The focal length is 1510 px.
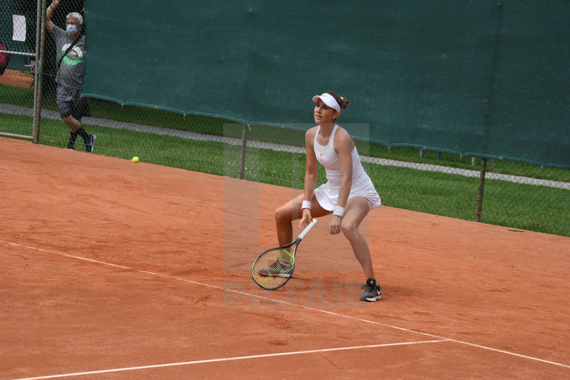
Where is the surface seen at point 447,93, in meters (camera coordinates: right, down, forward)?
(1.94, -1.15, 18.11)

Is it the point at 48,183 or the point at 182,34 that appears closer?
the point at 48,183

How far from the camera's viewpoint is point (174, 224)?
14947 mm

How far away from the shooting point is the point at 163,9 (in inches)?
860

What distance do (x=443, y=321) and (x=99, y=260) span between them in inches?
124

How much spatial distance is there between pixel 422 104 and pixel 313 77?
6.25 feet

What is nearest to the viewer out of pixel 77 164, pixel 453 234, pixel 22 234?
pixel 22 234

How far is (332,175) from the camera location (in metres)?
11.1

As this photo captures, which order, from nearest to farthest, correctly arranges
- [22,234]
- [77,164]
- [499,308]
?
1. [499,308]
2. [22,234]
3. [77,164]

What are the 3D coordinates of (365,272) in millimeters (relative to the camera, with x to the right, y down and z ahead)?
(562, 577, 10614)

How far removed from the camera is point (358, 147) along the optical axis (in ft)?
72.5

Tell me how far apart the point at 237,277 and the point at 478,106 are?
7.13 m

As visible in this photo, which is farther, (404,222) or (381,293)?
(404,222)

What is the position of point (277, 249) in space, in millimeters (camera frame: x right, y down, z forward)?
(-54, 444, 11228)

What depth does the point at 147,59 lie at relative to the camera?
2212cm

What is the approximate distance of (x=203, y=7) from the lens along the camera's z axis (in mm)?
21255

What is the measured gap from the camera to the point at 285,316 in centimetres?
947

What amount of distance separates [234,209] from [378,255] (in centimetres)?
365

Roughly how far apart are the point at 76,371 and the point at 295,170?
15.7m

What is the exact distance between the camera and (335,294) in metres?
10.9

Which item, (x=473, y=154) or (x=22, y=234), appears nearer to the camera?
(x=22, y=234)

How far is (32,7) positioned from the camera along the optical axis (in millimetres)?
35476

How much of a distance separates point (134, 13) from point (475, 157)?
6.58 meters
